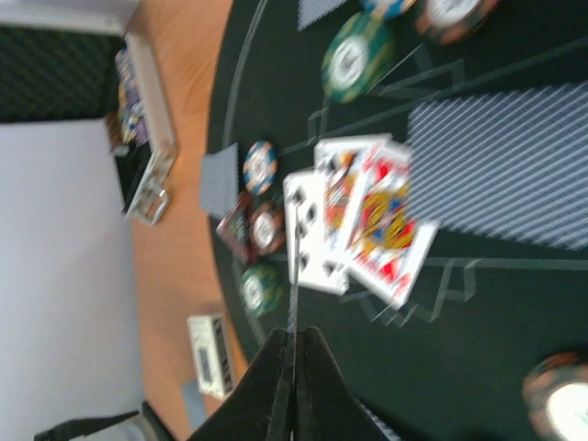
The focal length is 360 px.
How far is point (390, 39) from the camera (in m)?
0.199
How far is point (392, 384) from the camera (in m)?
0.221
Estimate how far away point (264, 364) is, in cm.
6.8
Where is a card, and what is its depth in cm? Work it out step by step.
Position in the image: (319, 275)
Edges: (293, 174), (321, 289)
Apparent size = √((321 − 293)² + (289 − 174)²) = 118 px
Real size ≈ 9.1 cm
Depth = focal length × real size ÷ apparent size = 360 × 9.1 ÷ 118 = 27.8 cm
